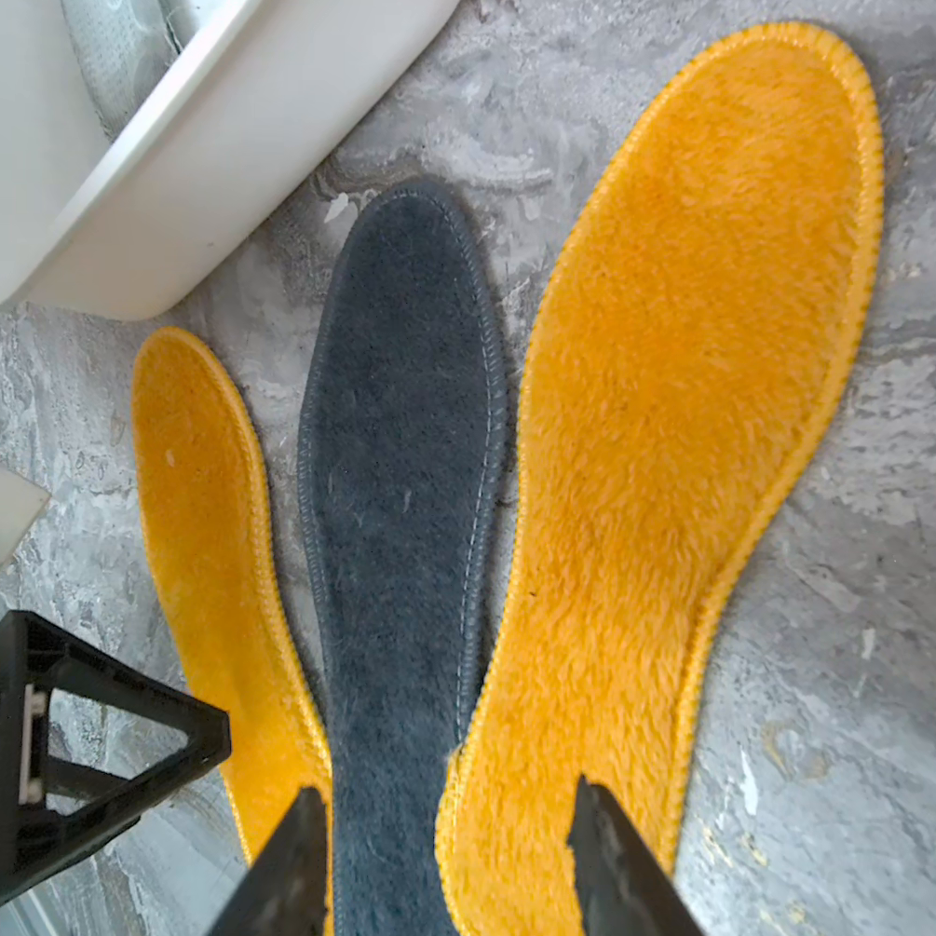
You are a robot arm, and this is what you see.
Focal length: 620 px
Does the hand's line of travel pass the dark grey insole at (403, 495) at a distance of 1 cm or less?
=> no
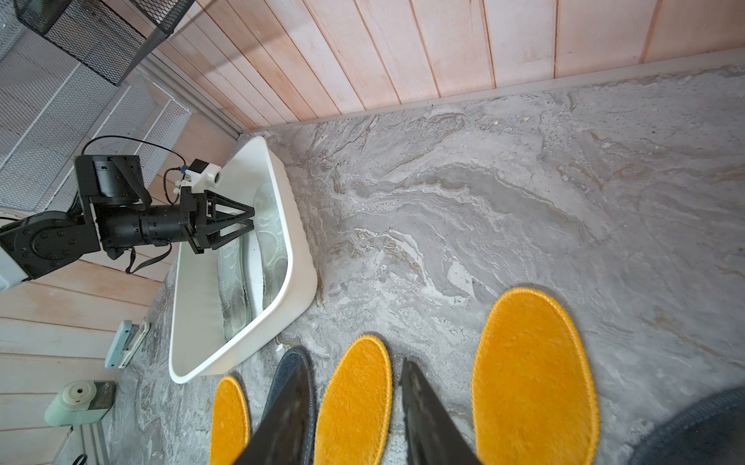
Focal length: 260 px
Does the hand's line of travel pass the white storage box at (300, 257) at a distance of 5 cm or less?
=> no
